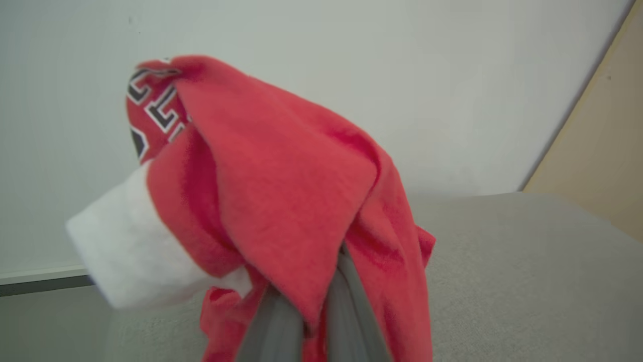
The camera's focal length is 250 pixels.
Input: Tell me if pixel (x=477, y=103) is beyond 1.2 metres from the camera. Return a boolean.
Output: false
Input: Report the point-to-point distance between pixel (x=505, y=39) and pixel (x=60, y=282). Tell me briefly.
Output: Close to 1.240 metres.
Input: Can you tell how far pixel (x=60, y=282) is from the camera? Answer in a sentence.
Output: That's 0.555 metres.
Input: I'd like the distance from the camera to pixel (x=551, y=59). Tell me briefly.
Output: Maybe 0.657 metres.
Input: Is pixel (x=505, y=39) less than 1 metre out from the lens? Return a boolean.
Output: true
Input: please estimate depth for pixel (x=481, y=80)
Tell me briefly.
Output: Looks like 0.625 metres.
